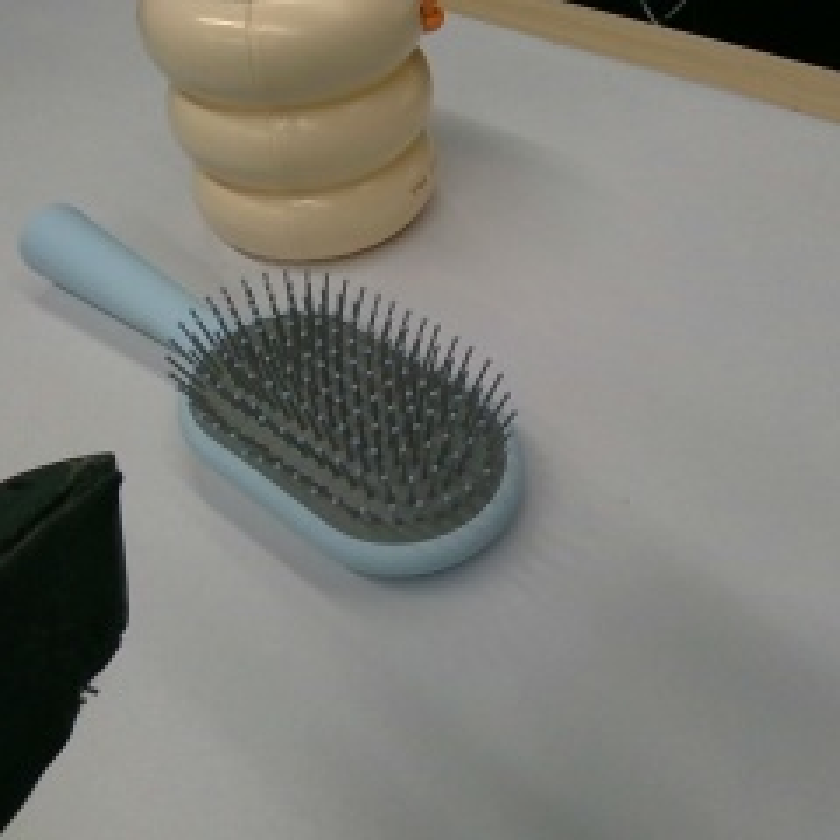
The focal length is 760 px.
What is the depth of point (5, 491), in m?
0.078
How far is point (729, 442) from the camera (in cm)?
23.8
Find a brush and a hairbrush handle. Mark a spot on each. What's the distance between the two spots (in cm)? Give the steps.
Brush: pixel (344, 411), depth ≈ 22.6 cm
Hairbrush handle: pixel (71, 253), depth ≈ 28.3 cm
Gap in the image plane ≈ 12.3 cm
Depth gap = 28.3 - 22.6 = 5.7 cm
Straight-line distance = √(gap in the image plane² + depth gap²) = √(12.3² + 5.7²) = 13.6 cm
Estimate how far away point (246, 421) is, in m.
0.227
